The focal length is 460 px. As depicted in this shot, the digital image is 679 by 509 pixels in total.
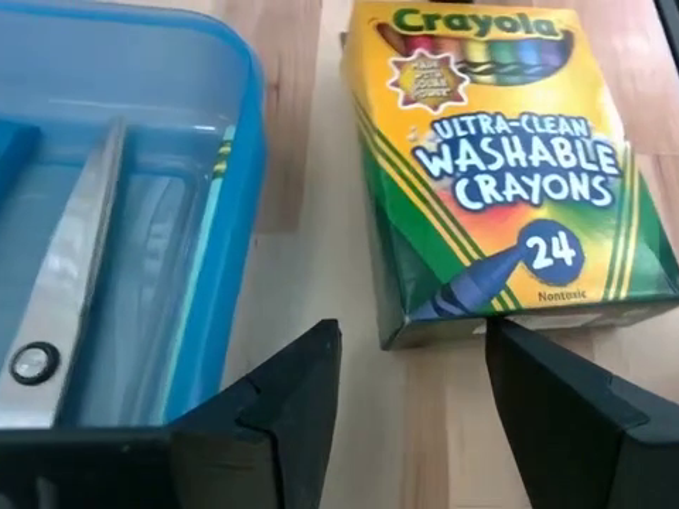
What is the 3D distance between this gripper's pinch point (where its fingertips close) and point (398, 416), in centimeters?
2.1

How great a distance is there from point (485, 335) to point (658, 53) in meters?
0.139

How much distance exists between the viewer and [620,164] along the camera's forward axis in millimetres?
112

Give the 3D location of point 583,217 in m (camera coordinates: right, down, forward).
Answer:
(0.057, -0.009, 0.104)

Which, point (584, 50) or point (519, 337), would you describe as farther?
point (584, 50)

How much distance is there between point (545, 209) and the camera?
0.104m

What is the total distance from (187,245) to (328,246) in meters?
0.040

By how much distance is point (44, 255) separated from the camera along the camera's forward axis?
0.133 metres

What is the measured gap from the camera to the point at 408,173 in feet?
0.352

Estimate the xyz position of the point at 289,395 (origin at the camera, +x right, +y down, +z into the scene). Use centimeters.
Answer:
(-0.7, 2.1, 6.8)

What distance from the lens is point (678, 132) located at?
14.8cm

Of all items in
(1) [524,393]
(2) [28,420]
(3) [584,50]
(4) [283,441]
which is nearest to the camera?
(4) [283,441]

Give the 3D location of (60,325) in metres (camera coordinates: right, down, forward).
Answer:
(-0.069, 0.018, 0.118)

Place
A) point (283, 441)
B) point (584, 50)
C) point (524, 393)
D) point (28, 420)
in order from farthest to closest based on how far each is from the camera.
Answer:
point (584, 50)
point (28, 420)
point (524, 393)
point (283, 441)

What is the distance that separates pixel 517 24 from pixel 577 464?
0.118 m

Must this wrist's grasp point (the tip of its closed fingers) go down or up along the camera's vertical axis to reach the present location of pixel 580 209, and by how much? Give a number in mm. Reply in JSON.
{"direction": "up", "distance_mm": 31}

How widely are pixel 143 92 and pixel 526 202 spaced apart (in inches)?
4.54

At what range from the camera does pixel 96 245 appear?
0.129 metres

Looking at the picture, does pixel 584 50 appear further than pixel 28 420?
Yes

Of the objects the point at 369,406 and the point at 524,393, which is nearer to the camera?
the point at 524,393

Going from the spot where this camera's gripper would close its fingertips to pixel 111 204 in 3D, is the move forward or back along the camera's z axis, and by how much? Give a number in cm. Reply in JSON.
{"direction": "forward", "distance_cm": 2.8}

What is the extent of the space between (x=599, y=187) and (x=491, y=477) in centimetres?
7.5

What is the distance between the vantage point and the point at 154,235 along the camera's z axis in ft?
0.441

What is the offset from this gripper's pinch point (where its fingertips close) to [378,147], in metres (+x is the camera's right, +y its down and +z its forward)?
(-0.008, -0.046, 0.002)

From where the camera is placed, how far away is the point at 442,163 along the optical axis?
0.108m

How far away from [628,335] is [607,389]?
0.065m

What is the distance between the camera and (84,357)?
120mm
